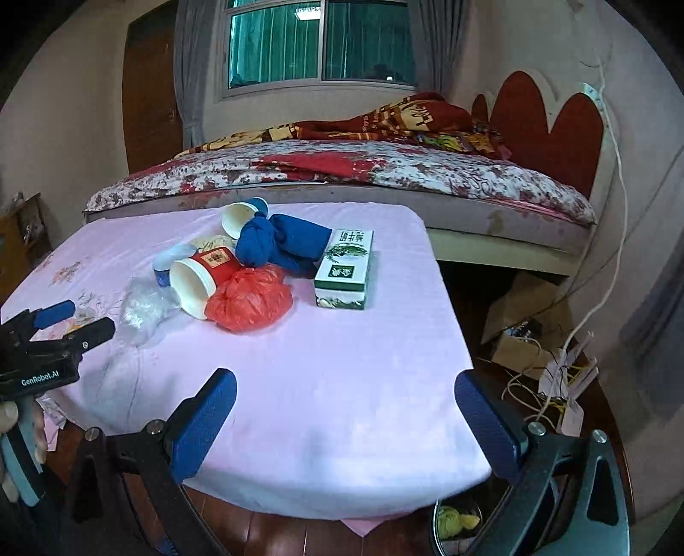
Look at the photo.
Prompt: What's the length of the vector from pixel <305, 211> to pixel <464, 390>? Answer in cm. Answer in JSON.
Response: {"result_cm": 50.2}

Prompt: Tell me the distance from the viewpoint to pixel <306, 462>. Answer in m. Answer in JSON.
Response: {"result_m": 0.161}

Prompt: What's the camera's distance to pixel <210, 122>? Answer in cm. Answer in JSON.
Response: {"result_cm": 166.0}

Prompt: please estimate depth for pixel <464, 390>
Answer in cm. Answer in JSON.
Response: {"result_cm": 9.6}

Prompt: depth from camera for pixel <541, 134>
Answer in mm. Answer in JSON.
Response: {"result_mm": 773}

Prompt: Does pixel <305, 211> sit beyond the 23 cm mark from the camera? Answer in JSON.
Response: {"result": true}

